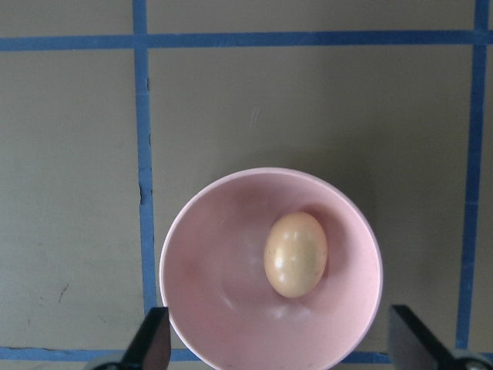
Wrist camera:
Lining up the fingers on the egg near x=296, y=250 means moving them 1.9 cm to the right and 0.9 cm up.
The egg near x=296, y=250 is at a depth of 22.9 cm.
